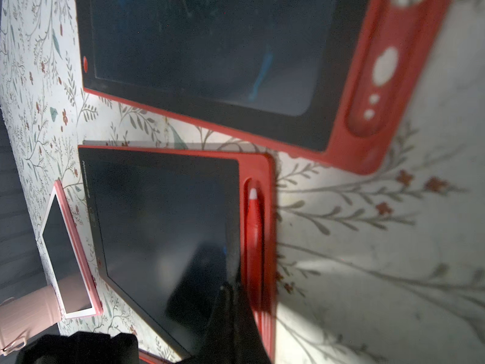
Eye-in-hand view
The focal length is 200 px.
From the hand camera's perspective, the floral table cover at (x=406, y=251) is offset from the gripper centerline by 4 centimeters up.
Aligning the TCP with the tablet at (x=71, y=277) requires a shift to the left.
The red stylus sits 3 centimeters from the gripper's fingertips.
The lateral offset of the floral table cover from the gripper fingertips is 5 centimeters right.
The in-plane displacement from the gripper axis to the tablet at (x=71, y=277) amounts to 27 centimeters left and 20 centimeters down.
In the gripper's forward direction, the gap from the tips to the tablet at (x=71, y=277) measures 17 centimeters.
